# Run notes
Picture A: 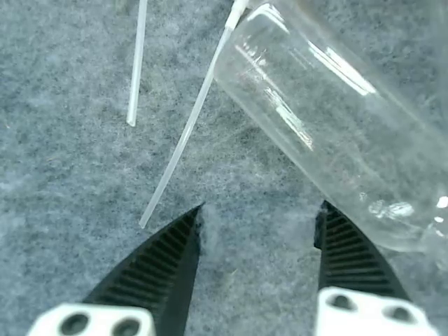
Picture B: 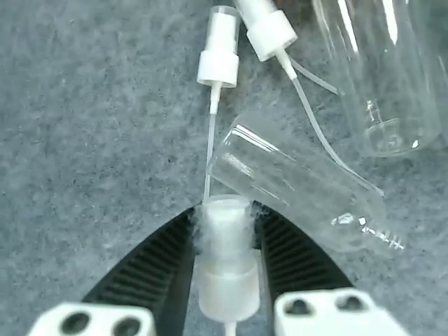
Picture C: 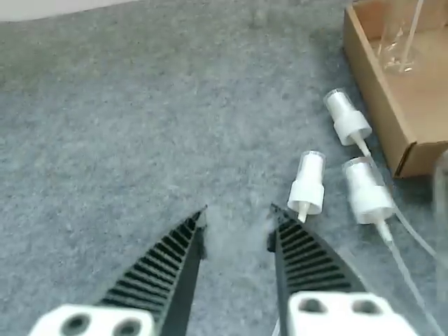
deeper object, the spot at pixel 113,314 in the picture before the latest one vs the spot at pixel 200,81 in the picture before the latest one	the spot at pixel 200,81 in the picture before the latest one
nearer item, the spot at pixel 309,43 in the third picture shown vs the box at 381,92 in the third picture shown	the box at 381,92 in the third picture shown
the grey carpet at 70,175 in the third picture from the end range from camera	0.139 m
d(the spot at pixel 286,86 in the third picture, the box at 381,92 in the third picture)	0.090 m
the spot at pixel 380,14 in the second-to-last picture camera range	0.176 m
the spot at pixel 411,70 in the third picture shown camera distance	0.267 m
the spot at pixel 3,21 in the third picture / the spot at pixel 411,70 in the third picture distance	0.542 m
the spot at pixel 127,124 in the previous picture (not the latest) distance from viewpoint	0.204 m
